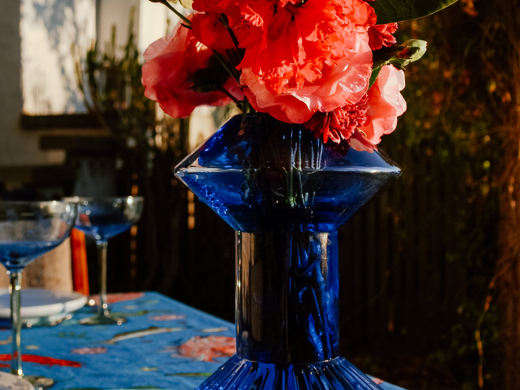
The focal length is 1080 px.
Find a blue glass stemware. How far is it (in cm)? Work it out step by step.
Pixel: (14, 242)
Edges: (12, 202), (19, 376)
Apparent size = √((19 − 12)² + (376 − 202)²) = 174 px
Actual size ≈ 15.7 cm
Depth = focal length × actual size ÷ apparent size = 1080 × 15.7 ÷ 174 = 97.4 cm
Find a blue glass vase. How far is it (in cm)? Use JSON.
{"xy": [286, 303], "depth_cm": 75.5}
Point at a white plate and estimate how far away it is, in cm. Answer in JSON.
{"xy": [40, 303], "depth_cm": 139.2}
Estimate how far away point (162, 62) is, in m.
0.80
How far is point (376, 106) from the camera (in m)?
0.77
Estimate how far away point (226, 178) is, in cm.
75.4
